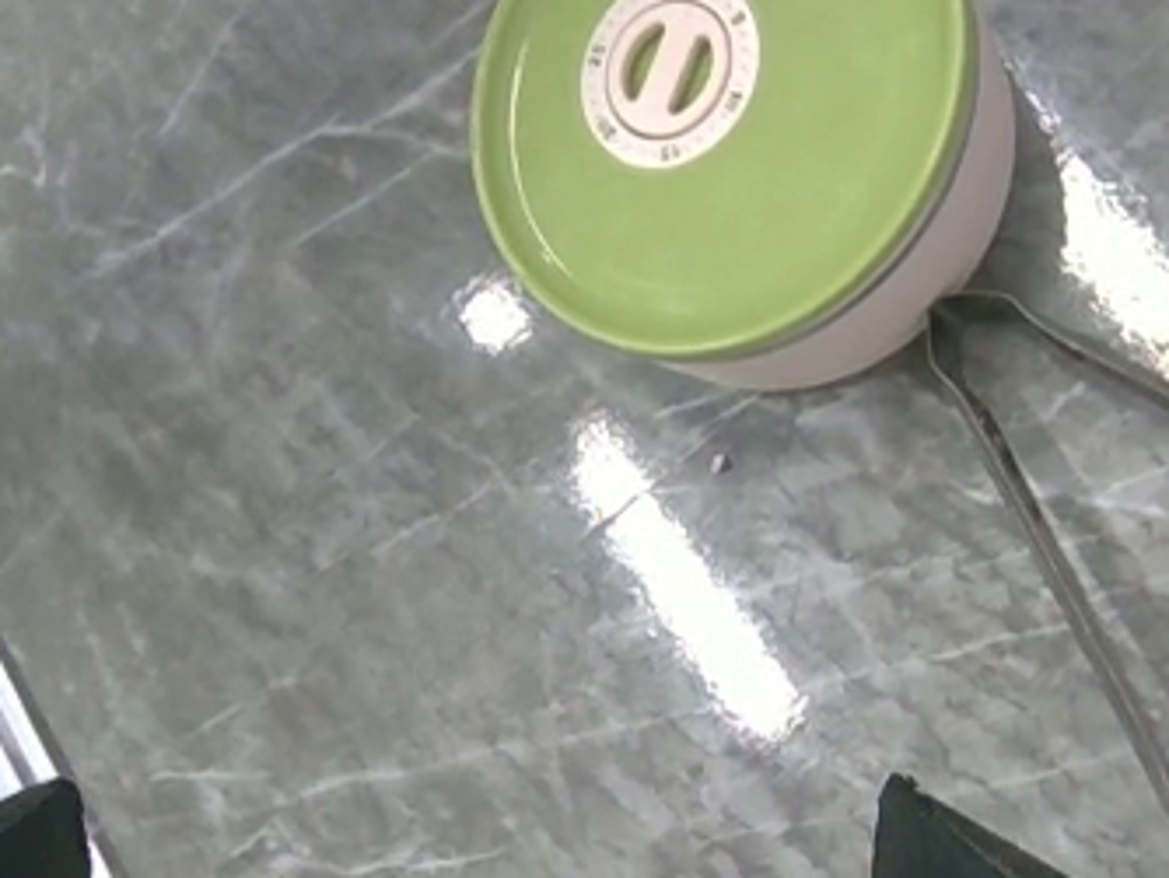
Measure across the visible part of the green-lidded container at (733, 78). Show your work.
Physical size ≈ 11.5 cm
Opposite edges: (484, 216), (976, 14)
Size in pixels = √((976 − 484)² + (216 − 14)²) = 532 px
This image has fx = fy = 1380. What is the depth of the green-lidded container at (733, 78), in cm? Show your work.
Depth = focal length × physical size ÷ size in pixels = 1380 × 11.5 ÷ 532 = 29.8 cm
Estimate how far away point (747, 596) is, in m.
0.37
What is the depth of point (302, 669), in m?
0.44
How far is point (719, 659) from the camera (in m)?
0.38
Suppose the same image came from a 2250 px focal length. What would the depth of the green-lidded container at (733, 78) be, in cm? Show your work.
Depth = focal length × physical size ÷ size in pixels = 2250 × 11.5 ÷ 532 = 48.6 cm
